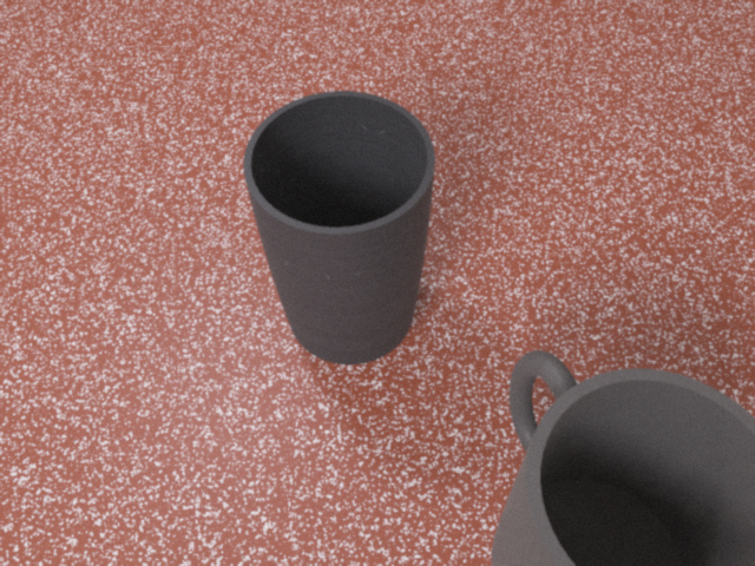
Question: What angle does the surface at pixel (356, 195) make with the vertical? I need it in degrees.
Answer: 3°

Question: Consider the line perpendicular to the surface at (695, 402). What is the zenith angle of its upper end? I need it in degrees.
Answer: 90°

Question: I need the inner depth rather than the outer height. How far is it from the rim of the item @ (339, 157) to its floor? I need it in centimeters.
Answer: 11.3cm

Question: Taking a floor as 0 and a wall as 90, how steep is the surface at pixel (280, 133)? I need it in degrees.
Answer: 90°

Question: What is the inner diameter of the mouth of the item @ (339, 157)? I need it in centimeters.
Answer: 7.0cm

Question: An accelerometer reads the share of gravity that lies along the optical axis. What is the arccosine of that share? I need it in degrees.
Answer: 33°

